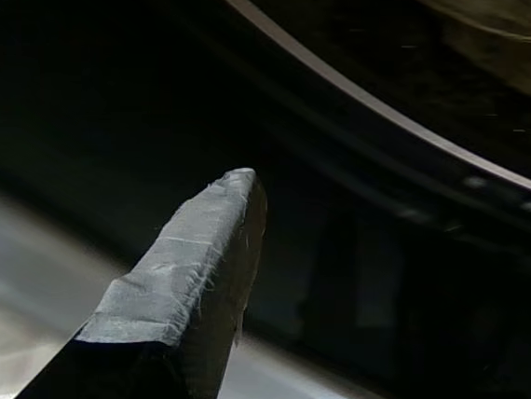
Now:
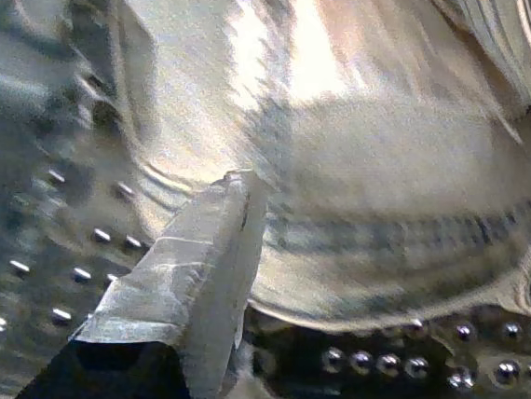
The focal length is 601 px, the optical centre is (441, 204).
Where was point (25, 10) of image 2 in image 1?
out of view
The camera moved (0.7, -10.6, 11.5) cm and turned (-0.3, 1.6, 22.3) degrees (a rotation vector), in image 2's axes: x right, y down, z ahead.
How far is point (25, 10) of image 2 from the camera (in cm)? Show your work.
Match in image 1: out of view, so can't triangulate
Estimated depth ≈ 23.0 cm
